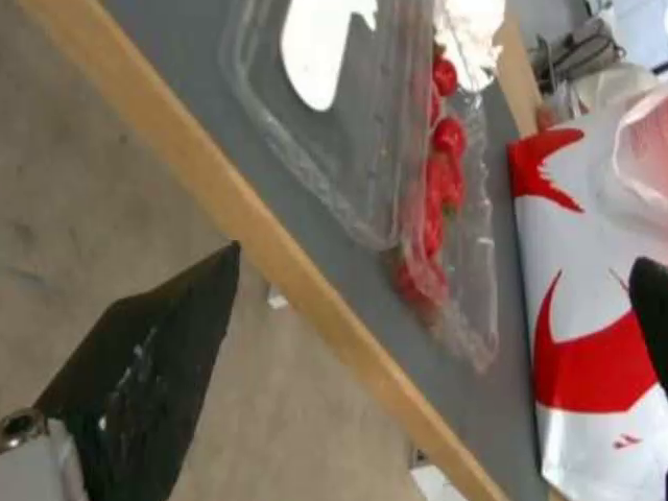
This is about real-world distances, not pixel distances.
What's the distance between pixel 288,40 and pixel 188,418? 16.3 centimetres
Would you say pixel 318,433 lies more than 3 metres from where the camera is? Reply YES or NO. NO
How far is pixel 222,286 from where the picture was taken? 11.9 centimetres
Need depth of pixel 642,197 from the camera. 37.6 centimetres
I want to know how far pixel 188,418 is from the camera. 10.5 centimetres
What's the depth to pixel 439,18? 41.5 centimetres
